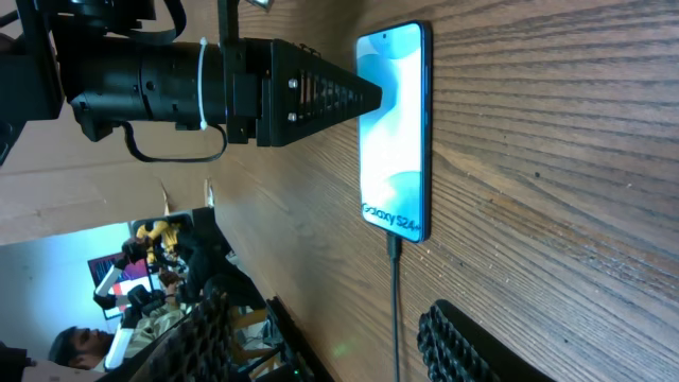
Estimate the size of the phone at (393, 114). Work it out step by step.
Real size ≈ 15.5 cm
Endpoints: (393, 27), (393, 231)
Size in the image = 231 - 27 = 204 px
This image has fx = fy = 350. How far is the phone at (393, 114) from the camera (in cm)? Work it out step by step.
Depth = focal length × real size / size in the image = 350 × 15.5 / 204 = 26.6 cm
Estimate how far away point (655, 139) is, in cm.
14.4
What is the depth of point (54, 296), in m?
3.02
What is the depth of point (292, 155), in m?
0.44
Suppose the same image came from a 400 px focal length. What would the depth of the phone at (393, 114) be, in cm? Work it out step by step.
Depth = focal length × real size / size in the image = 400 × 15.5 / 204 = 30.4 cm
